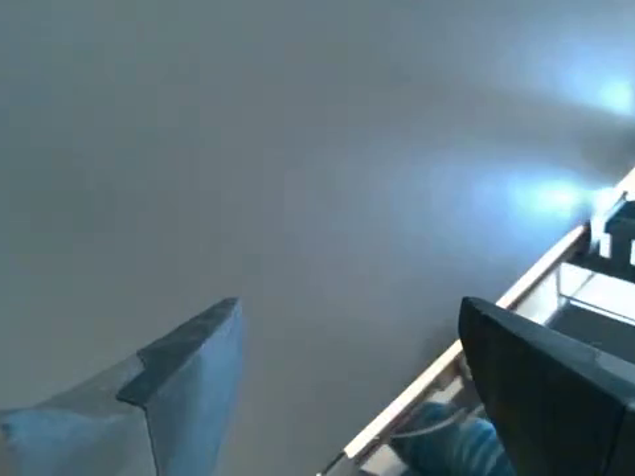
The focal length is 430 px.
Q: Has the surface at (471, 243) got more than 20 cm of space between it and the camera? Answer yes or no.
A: yes
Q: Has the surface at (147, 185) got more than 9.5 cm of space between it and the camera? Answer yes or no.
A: yes
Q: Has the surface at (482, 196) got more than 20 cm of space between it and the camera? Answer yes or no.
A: yes
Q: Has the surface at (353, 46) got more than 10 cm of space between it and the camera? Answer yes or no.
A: yes
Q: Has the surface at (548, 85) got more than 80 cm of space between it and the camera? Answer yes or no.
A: no
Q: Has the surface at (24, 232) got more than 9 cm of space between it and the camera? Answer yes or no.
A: yes
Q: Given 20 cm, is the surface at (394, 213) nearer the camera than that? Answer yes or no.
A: no
